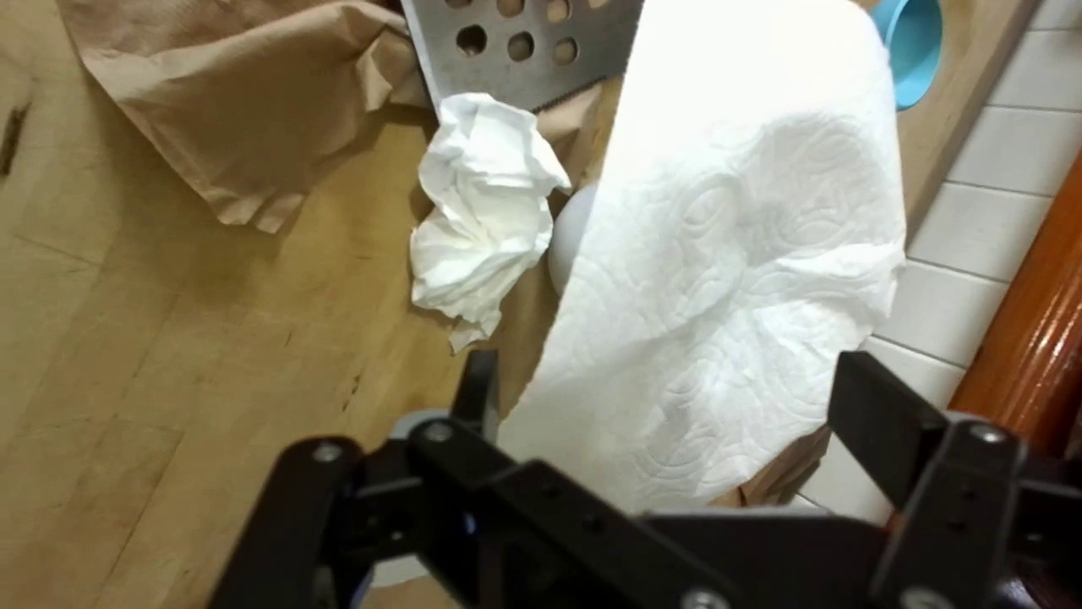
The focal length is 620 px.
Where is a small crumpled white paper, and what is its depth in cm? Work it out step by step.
Position in the image: (485, 211)
Edge pixels: (448, 316), (516, 108)
Span in pixels = sqrt((516 - 448)^2 + (316 - 108)^2) = 219 px
Real span ≈ 8.8 cm
Depth = focal length * real span / span in pixels = 620 * 8.8 / 219 = 24.9 cm
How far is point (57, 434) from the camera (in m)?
0.207
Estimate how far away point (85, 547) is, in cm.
22.3
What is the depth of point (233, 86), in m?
0.191
